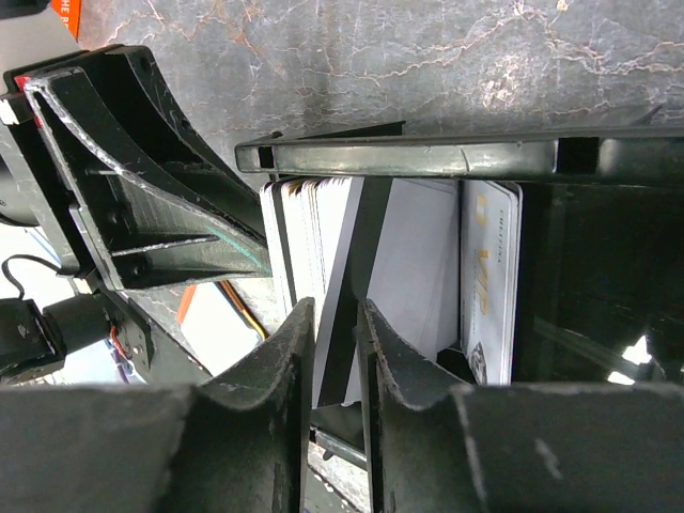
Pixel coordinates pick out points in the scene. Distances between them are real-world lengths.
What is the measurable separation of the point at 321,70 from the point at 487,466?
207mm

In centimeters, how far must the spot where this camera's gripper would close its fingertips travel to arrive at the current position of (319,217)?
3.4

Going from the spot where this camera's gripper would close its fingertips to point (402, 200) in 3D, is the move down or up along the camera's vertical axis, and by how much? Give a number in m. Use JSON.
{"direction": "up", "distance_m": 0.038}

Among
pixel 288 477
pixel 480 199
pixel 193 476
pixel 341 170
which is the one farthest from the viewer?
pixel 480 199

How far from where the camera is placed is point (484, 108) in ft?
0.53

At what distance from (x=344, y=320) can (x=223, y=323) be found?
0.22 m

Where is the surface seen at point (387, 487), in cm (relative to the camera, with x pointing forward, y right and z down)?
(7.0, 0.8, 3.9)

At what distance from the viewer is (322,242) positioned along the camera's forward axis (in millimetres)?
161

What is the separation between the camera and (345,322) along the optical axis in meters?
0.15

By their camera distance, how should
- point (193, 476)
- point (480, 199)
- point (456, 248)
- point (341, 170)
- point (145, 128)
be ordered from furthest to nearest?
point (145, 128), point (456, 248), point (480, 199), point (341, 170), point (193, 476)

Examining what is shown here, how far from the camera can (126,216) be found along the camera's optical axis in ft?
0.64

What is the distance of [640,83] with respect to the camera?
5.11 inches

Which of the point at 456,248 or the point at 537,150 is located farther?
the point at 456,248

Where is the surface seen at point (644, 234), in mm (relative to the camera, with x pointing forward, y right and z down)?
(140, 103, -8)

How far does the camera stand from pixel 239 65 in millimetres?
242

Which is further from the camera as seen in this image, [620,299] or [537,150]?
[620,299]

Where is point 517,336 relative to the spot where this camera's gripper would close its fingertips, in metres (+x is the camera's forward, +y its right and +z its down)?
(0.032, 0.080, 0.016)

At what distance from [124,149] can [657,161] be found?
17.9 centimetres

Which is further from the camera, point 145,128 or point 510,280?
point 145,128

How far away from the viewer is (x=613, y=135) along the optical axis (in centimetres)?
7.6

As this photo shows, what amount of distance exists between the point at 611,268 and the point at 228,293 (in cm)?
25.8

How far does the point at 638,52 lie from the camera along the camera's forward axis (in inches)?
5.03

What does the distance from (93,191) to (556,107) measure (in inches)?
7.36

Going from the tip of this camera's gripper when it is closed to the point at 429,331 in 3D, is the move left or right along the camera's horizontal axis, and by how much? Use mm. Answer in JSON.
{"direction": "right", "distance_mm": 40}

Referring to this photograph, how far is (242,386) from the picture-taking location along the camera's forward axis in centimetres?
7.6

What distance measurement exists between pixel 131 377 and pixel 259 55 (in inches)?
19.29

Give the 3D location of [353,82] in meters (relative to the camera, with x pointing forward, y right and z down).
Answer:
(0.197, 0.006, -0.083)
